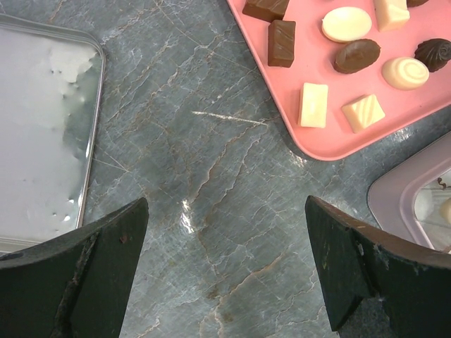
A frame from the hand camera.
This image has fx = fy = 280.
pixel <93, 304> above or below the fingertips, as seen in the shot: Below.
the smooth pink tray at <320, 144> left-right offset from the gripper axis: Right 8.3 cm.
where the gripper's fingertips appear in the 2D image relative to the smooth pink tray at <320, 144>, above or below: Below.
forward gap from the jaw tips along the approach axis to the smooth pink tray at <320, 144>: 9.1 cm.
